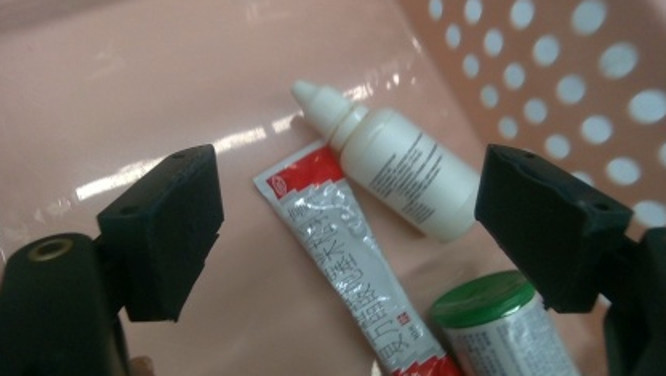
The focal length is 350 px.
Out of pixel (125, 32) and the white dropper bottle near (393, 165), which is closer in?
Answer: The white dropper bottle near (393, 165)
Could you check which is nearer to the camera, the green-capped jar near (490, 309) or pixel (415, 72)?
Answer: The green-capped jar near (490, 309)
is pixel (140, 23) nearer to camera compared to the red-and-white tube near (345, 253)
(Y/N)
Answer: N
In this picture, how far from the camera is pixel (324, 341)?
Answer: 13.5 cm
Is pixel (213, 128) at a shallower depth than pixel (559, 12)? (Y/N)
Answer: N
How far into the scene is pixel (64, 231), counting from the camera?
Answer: 12.9 cm
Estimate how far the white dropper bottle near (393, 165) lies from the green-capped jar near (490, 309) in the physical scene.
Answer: 5.6 cm
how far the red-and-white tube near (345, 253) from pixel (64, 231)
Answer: 10.5 cm
